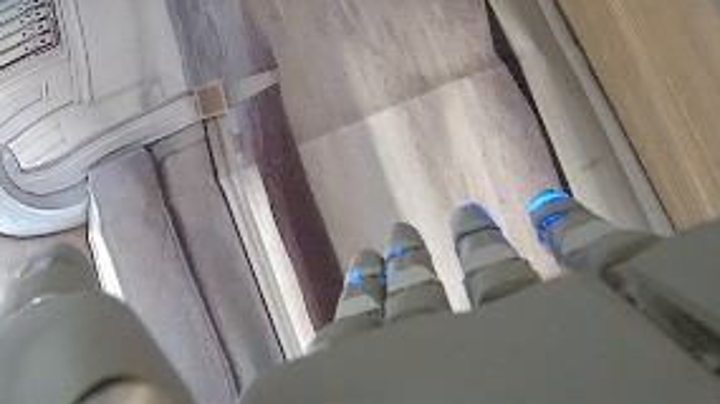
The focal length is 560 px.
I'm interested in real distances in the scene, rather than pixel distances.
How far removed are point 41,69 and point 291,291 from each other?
29.6cm

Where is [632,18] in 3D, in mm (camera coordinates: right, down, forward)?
(154, -98, 352)

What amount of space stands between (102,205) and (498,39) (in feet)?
1.13

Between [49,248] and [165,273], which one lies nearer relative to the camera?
[165,273]

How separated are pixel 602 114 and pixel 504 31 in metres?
0.09

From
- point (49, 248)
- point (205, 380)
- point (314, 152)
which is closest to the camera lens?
point (314, 152)

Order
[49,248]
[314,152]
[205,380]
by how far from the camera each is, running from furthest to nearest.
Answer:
[49,248] → [205,380] → [314,152]

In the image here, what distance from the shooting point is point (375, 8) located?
451 mm

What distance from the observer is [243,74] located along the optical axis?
1.488 ft

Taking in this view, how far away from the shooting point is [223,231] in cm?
43.9

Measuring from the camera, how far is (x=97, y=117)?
45.4cm

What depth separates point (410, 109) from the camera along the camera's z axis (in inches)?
16.73

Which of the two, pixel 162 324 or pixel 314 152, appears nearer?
pixel 314 152

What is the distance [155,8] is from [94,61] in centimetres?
7.0

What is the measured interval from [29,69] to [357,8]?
303 mm

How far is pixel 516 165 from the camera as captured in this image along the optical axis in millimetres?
409

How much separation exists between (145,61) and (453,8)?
0.845 feet

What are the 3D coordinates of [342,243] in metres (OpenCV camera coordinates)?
(-0.016, 0.028, 0.428)

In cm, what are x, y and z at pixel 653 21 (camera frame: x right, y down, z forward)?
(15.6, -9.2, 33.4)

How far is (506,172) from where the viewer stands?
410 millimetres

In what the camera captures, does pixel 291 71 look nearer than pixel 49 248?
Yes

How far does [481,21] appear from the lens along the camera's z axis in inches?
17.26

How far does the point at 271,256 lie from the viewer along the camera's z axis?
0.43 meters
